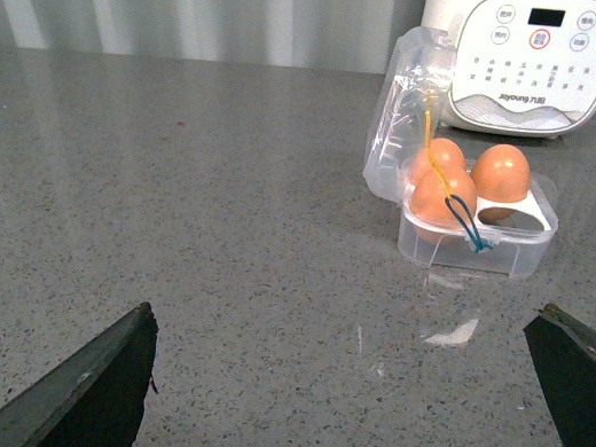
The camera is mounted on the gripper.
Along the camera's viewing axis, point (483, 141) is 20.0 inches out.
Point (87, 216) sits 13.7 inches from the camera.
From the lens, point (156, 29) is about 29.6 inches away.
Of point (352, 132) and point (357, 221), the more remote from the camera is point (352, 132).
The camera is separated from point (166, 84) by 25.6 inches.
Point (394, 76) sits 11.5 inches from the camera.
